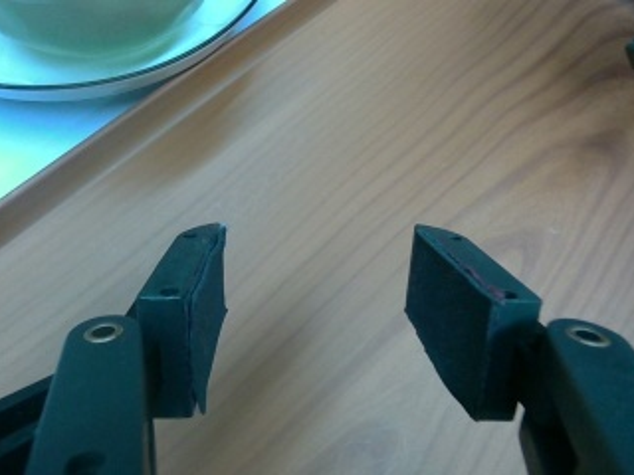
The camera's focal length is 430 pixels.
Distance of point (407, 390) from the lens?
15.0 centimeters
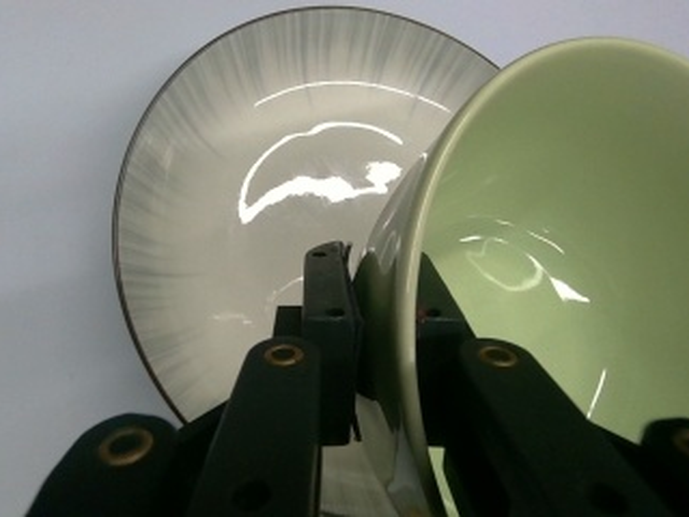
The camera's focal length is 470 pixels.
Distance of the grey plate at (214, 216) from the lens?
16.3 centimeters
